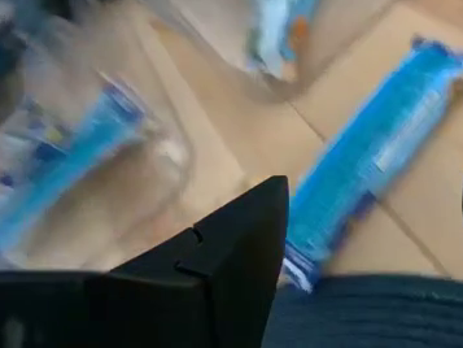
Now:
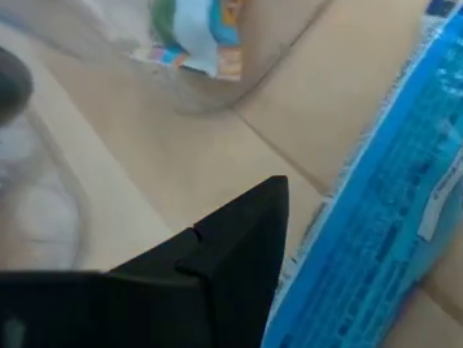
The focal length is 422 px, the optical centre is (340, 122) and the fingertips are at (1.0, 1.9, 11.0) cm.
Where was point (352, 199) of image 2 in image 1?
[342, 145]
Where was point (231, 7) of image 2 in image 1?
[295, 39]
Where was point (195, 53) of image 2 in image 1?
[269, 65]
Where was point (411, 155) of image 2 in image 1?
[379, 122]
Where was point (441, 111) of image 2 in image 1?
[401, 99]
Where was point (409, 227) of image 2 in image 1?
[370, 159]
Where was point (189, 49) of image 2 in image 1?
[266, 62]
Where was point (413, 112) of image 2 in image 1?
[384, 99]
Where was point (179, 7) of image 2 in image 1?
[262, 36]
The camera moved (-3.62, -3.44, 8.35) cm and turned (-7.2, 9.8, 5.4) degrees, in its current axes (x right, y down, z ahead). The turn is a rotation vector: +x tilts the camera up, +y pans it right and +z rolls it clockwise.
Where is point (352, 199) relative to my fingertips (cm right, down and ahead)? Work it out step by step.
In image 1: (342, 145)
Lens distortion: small
Corrected for the turn = (342, 145) rotated by (7.2, -9.8, -5.4) degrees = (269, 95)
Parallax in y = 95 - 199 = -104 px
Pixels from centre = 95 - 122 = -27 px
Depth = (focal length × move down - pixels from centre × move ahead) / parallax = (422 × (-3.44) - (-27) × 8.35) / (-104) = (-1451.68 - (-225.45)) / (-104) = -1226.23 / (-104) = 11.8 cm
Right of the camera = (x - centre x) × depth / focal length = (352 - 340) × 11.8 / 422 = 0.3 cm
Down from the camera = (y - centre y) × depth / focal length = (199 - 122) × 11.8 / 422 = 2.2 cm
From the fingertips = (right, down, depth) - fingertips = (0.3, 2.2, 11.8) - (1.0, 1.9, 11.0) = (-0.7, 0.3, 0.8) cm
Between the fingers? maybe
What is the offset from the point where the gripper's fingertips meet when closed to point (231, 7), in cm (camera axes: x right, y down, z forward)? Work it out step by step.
In image 1: (295, 39)
Lens distortion: small
Corrected for the turn = (295, 39) rotated by (7.2, -9.8, -5.4) degrees = (206, -13)
Parallax in x = 206 - 231 = -25 px
Pixels from centre = 206 - 340 = -134 px
Depth = (focal length × move right - pixels from centre × move ahead) / parallax = (422 × (-3.62) - (-134) × 8.35) / (-25) = (-1527.64 - (-1118.9)) / (-25) = -408.74 / (-25) = 16.3 cm
Right of the camera = (x - centre x) × depth / focal length = (231 - 340) × 16.3 / 422 = -4.2 cm
Down from the camera = (y - centre y) × depth / focal length = (7 - 122) × 16.3 / 422 = -4.4 cm
From the fingertips = (right, down, depth) - fingertips = (-4.2, -4.4, 16.3) - (1.0, 1.9, 11.0) = (-5.2, -6.3, 5.3) cm
Between the fingers? no
